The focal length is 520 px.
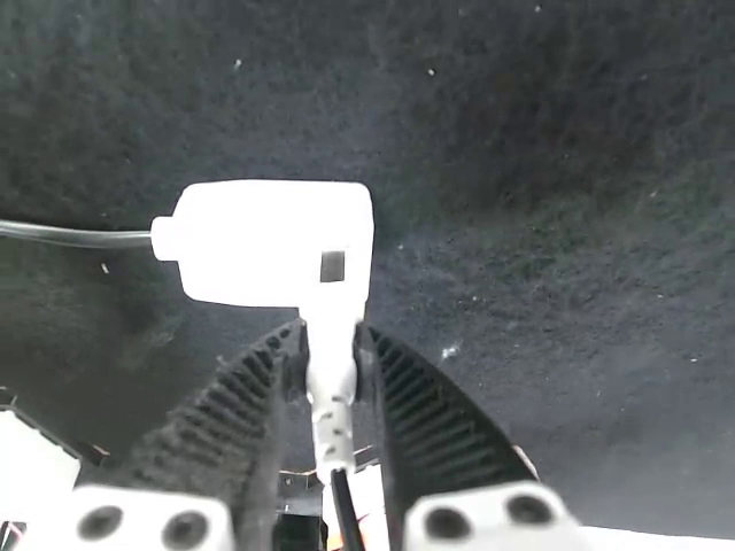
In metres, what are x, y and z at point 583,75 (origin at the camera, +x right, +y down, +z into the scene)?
(0.048, -0.042, 0.113)

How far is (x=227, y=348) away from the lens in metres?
0.182

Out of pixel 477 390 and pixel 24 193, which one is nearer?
pixel 24 193

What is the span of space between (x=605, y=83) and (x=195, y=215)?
0.327ft

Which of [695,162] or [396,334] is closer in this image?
[695,162]

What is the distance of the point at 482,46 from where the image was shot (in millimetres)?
109

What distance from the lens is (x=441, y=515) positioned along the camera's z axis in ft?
0.249

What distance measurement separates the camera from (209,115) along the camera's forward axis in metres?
0.119

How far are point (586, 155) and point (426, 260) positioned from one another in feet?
0.164

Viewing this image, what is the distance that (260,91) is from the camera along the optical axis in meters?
0.115

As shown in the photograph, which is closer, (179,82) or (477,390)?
(179,82)

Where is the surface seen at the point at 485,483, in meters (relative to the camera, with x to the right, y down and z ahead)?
(0.019, 0.034, 0.082)

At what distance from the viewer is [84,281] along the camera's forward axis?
0.158 metres

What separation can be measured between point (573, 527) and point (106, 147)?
12.3 centimetres

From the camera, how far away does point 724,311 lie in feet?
0.556

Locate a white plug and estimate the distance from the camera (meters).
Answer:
(275, 243), 0.131 meters

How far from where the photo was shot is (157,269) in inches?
6.06

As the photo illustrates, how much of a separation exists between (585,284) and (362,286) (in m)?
0.073
